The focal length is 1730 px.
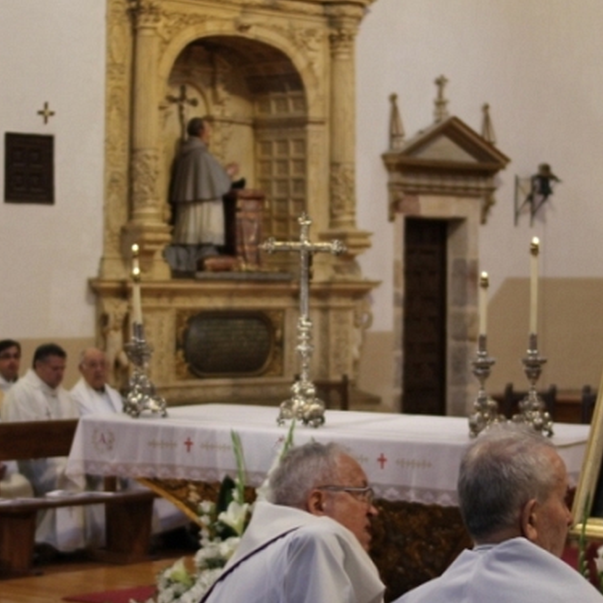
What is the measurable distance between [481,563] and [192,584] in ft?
9.46

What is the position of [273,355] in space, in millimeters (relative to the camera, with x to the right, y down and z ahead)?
(-253, 484, 15518)

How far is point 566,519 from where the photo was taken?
337 centimetres

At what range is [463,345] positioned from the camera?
56.8 ft

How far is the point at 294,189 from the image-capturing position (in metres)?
16.0

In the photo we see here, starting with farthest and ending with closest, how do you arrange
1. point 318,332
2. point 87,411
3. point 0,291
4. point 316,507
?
1. point 318,332
2. point 0,291
3. point 87,411
4. point 316,507

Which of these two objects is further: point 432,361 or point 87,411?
point 432,361

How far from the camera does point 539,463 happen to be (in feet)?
10.9

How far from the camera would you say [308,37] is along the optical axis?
51.7 feet

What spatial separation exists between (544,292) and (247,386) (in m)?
4.17

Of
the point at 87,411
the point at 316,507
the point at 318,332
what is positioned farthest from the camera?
the point at 318,332

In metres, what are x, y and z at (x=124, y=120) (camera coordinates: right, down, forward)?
(-1.46, -1.50, 14.34)

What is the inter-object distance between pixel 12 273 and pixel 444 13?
5.56 metres

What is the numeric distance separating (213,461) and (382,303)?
345 inches

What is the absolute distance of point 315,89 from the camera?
15.8 metres

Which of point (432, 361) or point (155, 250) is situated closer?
point (155, 250)

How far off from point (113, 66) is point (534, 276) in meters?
8.07

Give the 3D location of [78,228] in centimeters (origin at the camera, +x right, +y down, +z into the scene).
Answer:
(-181, -59, 1404)

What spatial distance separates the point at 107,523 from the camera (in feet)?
33.9

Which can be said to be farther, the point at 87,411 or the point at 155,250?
the point at 155,250

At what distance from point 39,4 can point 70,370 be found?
9.53 feet

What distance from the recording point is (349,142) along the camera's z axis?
52.1ft

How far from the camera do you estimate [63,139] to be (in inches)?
548
